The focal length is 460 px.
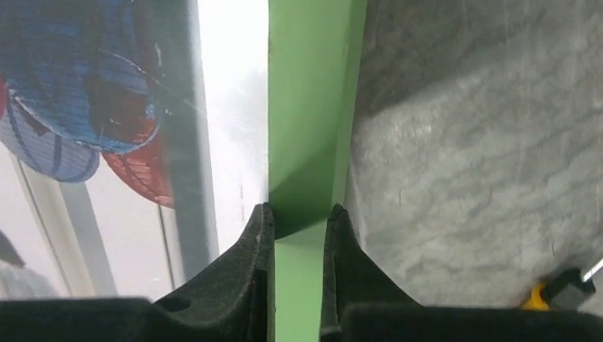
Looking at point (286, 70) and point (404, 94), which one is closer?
point (286, 70)

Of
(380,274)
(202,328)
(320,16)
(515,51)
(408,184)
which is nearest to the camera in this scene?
(202,328)

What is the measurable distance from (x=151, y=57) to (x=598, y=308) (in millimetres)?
207

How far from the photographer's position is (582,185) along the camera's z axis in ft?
0.535

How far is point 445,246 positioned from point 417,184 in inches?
1.33

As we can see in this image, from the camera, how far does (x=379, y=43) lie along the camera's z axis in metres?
0.153

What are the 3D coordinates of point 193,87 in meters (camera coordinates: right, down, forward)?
(-0.039, -0.030, 0.167)

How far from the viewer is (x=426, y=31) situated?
0.147 meters

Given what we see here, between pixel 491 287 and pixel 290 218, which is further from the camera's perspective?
pixel 491 287

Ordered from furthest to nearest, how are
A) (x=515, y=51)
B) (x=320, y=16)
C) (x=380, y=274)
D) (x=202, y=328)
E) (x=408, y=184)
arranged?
(x=408, y=184) → (x=515, y=51) → (x=320, y=16) → (x=380, y=274) → (x=202, y=328)

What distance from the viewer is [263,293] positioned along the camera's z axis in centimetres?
7.9

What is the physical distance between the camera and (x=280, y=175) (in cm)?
13.5

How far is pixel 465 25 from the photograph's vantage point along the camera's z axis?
0.143 meters

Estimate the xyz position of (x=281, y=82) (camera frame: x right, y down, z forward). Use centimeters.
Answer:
(-0.5, -2.4, 12.5)

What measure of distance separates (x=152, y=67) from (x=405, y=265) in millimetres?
133

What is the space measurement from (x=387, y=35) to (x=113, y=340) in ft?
0.453

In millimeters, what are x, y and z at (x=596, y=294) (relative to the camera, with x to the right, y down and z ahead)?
(124, 52, 188)

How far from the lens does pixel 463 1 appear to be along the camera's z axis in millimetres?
139

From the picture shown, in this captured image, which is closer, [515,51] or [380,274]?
[380,274]

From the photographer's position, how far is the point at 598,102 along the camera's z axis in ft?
0.477

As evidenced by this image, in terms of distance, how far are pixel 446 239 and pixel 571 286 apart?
4.9cm

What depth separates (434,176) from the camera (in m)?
0.177
